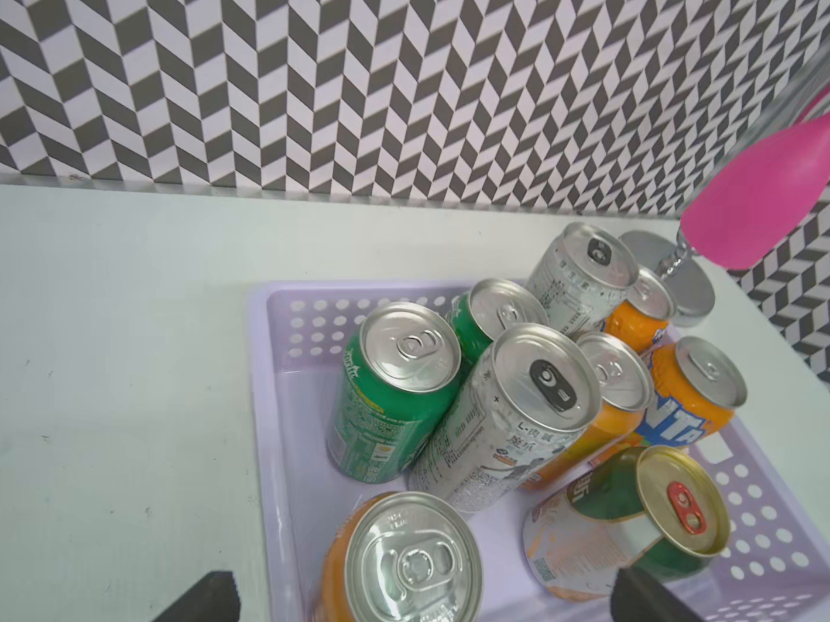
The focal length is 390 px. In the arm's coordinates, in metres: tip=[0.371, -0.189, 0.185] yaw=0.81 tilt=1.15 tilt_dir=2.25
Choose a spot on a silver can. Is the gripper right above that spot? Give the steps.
Silver can: at (526, 405)
Spot straight below the gripper: (360, 616)
Gap right in the image ~ 0.065 m
Gap up in the image ~ 0.074 m
Image right, in the arm's axes = (cos(yaw), sin(yaw)) = (cos(0.81), sin(0.81)) = (0.689, 0.724)
Image up, in the arm's axes = (-sin(yaw), cos(yaw)) = (-0.724, 0.689)
Move = gap right * image right + gap up * image up = 0.065 * (0.689, 0.724) + 0.074 * (-0.724, 0.689) = (-0.009, 0.098) m
Target = tip + move = (0.371, -0.189) + (-0.009, 0.098) = (0.362, -0.091) m
Length of the move = sqrt((-0.009)**2 + 0.098**2) = 0.098 m
Lined up (within 0.02 m)? 0.098 >= 0.02, so no
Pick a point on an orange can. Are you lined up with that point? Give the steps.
Orange can: at (401, 571)
Spot straight below the gripper: (360, 616)
Gap right in the image ~ 0.014 m
Gap up in the image ~ 0.014 m
Image right, in the arm's axes = (cos(yaw), sin(yaw)) = (cos(0.81), sin(0.81)) = (0.689, 0.724)
Image up, in the arm's axes = (-sin(yaw), cos(yaw)) = (-0.724, 0.689)
Move = gap right * image right + gap up * image up = 0.014 * (0.689, 0.724) + 0.014 * (-0.724, 0.689) = (0.000, 0.020) m
Target = tip + move = (0.371, -0.189) + (0.000, 0.020) = (0.371, -0.169) m
Length of the move = sqrt(0.000**2 + 0.020**2) = 0.02000 m
Lined up (within 0.02 m)? 0.02000 >= 0.02, so no
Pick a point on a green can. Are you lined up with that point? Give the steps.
Green can: at (397, 393)
Spot straight below the gripper: (360, 616)
Gap right in the image ~ 0.013 m
Gap up in the image ~ 0.088 m
Image right, in the arm's axes = (cos(yaw), sin(yaw)) = (cos(0.81), sin(0.81)) = (0.689, 0.724)
Image up, in the arm's axes = (-sin(yaw), cos(yaw)) = (-0.724, 0.689)
Move = gap right * image right + gap up * image up = 0.013 * (0.689, 0.724) + 0.088 * (-0.724, 0.689) = (-0.055, 0.070) m
Target = tip + move = (0.371, -0.189) + (-0.055, 0.070) = (0.316, -0.119) m
Length of the move = sqrt((-0.055)**2 + 0.070**2) = 0.089 m
Lined up (within 0.02 m)? 0.089 >= 0.02, so no
